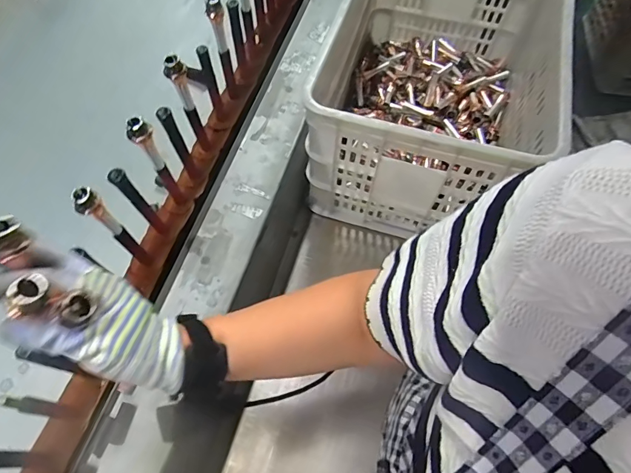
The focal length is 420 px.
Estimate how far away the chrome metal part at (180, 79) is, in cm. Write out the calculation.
Edges: (166, 57), (195, 107)
Physical size ≈ 7.5 cm
Size in the image = sqrt((195 - 166)^2 + (107 - 57)^2) = 58 px
Depth = focal length * physical size / size in the image = 420 * 7.5 / 58 = 54.3 cm
